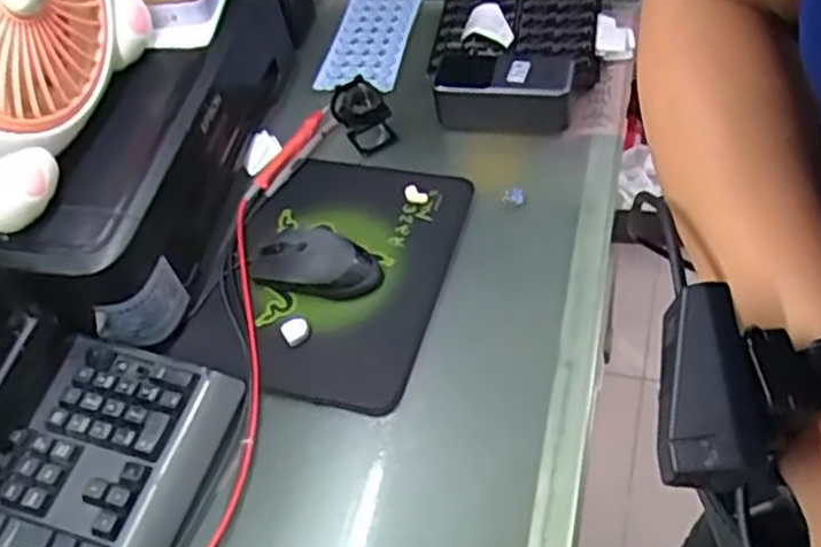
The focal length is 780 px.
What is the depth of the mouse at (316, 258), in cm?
67.1
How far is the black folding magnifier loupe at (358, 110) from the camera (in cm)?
76.3
